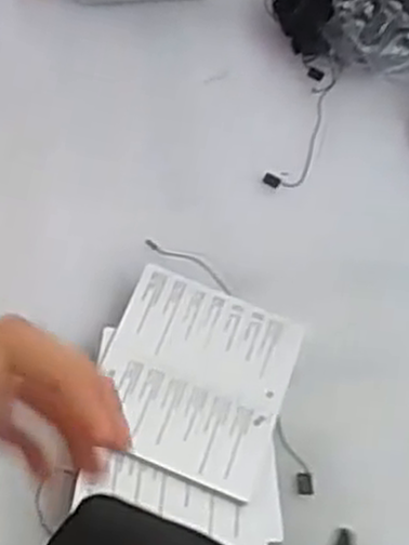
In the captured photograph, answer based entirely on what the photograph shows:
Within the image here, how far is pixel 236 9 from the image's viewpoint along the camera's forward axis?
0.585m

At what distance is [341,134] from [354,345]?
15.1 cm

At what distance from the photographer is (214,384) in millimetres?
440

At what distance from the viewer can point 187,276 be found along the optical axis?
1.531 ft

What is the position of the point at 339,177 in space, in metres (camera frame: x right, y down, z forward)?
(0.081, -0.058, 0.537)

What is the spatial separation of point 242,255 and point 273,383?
7.7 cm

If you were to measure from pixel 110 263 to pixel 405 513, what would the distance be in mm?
196

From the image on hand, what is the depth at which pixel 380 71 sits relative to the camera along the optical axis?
1.838ft

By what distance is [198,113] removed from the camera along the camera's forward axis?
0.542 m

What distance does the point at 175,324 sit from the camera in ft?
1.477

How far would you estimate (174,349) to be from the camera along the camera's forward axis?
444 millimetres

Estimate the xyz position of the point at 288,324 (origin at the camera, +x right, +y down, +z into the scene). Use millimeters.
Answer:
(43, 27, 463)

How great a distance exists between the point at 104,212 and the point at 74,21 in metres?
0.152

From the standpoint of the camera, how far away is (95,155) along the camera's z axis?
0.522 m

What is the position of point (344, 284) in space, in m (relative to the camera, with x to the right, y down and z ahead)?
(0.076, 0.006, 0.489)

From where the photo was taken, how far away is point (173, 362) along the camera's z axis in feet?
1.446

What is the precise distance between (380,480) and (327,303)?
95 millimetres

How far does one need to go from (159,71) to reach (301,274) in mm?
171
